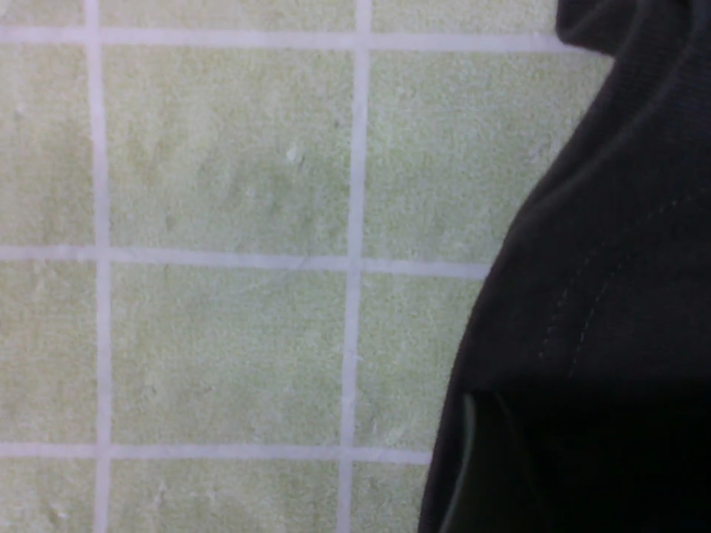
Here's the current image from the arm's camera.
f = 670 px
Q: How far is pixel (500, 52) from where the picture was taken?
A: 0.112 m
Q: How far does the camera sit from the grid cloth located at (221, 162)?
A: 0.121 m
Q: What's the distance to pixel (218, 488) from the camera position?
A: 0.139 m
